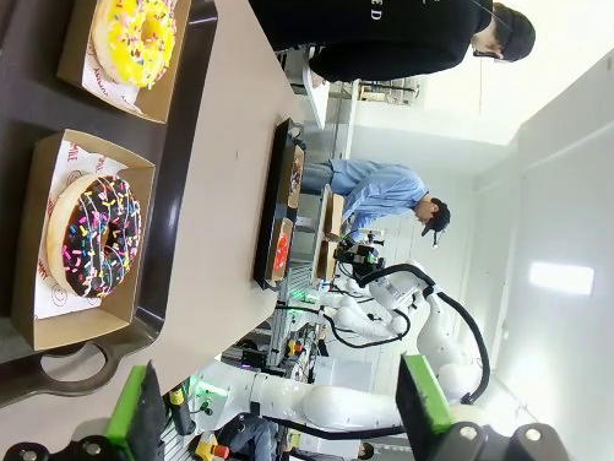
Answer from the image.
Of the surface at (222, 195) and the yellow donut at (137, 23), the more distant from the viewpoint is the surface at (222, 195).
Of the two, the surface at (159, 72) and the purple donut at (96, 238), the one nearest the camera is the purple donut at (96, 238).
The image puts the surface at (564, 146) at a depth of 285.8 centimetres.
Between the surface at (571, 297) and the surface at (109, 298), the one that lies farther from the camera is the surface at (571, 297).
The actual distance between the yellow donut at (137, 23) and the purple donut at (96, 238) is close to 16.2 centimetres.
